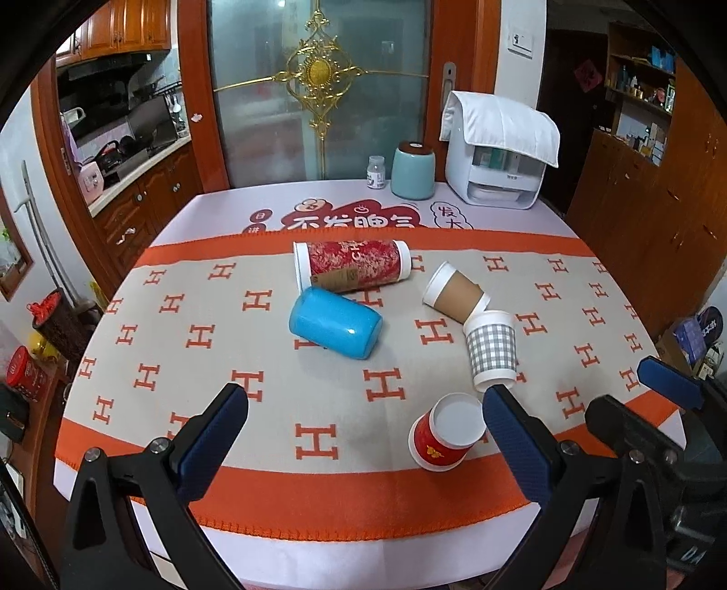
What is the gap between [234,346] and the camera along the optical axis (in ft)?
1.211

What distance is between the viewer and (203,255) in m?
0.515

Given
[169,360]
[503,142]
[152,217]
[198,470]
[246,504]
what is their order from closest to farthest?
[198,470], [246,504], [169,360], [503,142], [152,217]

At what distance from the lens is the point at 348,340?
0.331m

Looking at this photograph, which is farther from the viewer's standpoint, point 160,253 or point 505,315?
point 160,253

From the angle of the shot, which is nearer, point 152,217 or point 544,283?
point 544,283

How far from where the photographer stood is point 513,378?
0.287 m

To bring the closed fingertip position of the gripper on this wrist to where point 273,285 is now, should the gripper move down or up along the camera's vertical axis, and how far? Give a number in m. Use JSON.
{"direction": "up", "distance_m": 0.072}

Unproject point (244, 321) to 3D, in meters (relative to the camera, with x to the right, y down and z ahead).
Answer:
(-0.179, 0.020, 0.400)

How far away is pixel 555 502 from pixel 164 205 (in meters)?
2.090

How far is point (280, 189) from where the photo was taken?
73.1 cm

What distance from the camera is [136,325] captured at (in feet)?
1.272

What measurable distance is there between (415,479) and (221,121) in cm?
95.7

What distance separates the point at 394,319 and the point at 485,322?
0.136 metres

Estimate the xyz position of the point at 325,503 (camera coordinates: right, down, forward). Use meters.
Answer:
(-0.038, 0.204, 0.238)

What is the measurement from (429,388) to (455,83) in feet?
2.583

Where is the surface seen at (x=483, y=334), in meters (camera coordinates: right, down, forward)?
(0.148, 0.033, 0.319)

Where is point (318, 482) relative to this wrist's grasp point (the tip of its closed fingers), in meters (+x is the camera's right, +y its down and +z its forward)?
(-0.046, 0.151, 0.124)

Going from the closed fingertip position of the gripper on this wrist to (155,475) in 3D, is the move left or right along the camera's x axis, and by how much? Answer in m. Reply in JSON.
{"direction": "left", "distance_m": 0.058}

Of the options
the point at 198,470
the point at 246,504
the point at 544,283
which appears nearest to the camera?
the point at 198,470

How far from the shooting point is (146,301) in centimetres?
42.7

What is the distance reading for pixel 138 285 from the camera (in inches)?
17.97

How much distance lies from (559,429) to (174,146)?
2399mm

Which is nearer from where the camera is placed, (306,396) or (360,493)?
(360,493)

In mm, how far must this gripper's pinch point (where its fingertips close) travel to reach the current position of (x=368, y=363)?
230

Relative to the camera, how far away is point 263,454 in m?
0.271

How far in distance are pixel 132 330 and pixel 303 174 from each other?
66.4 centimetres
